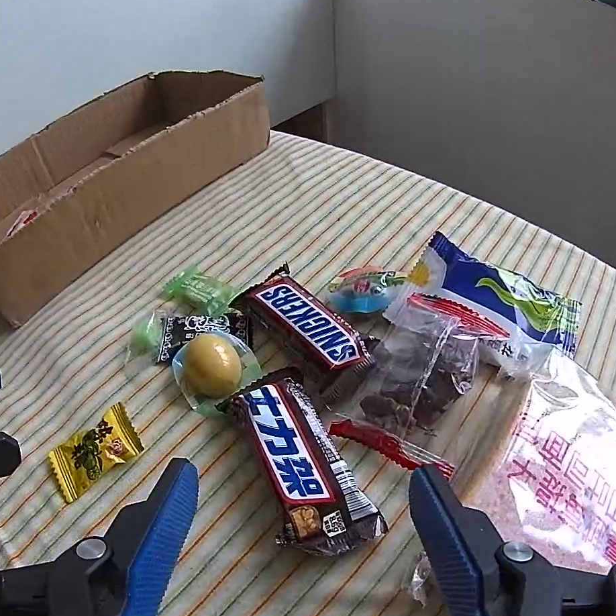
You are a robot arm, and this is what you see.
Considering only width, is the yellow ball candy narrow enough to pass between fingers opened to 1 cm?
No

Camera directions only: what left/right, up/down and forward/back move takes the yellow ball candy at column 209, row 360 to the brown cardboard box at column 79, row 188?
Left 8.7 cm, then up 9.9 cm, then forward 1.8 cm

